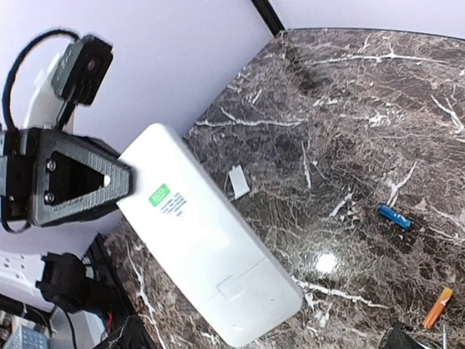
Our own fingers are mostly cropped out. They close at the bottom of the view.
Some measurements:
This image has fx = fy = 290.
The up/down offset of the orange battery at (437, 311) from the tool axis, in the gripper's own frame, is 10.2cm down.
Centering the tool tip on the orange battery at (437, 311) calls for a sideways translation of 16.7cm to the right.
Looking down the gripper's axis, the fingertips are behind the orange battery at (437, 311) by 9.3cm.
